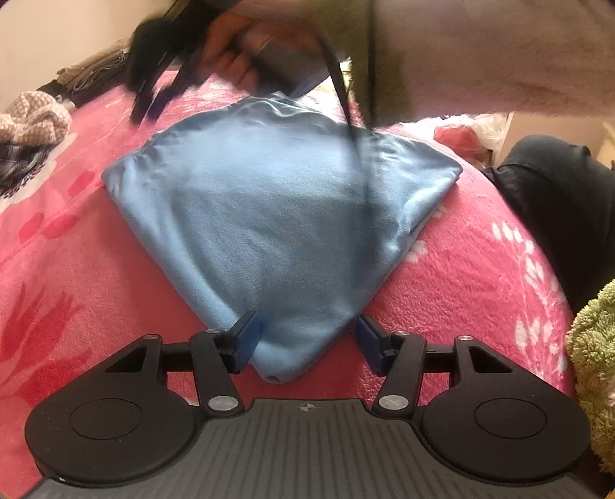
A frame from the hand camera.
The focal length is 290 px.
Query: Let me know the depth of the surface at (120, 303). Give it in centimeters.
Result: 15.6
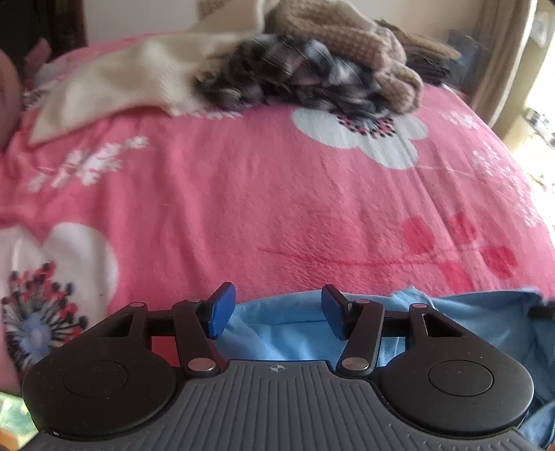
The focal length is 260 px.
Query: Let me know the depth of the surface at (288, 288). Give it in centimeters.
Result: 18.3
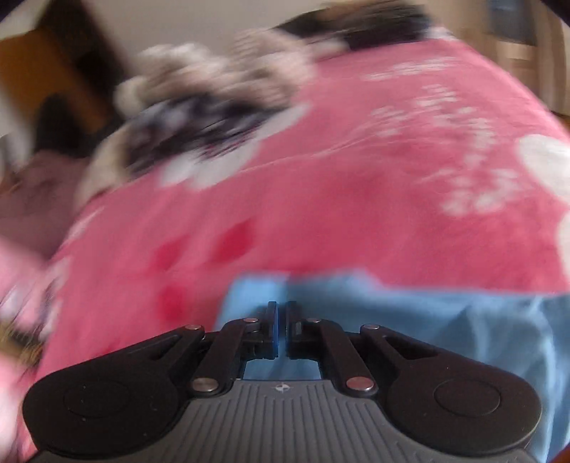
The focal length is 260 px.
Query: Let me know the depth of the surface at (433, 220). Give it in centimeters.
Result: 15.7
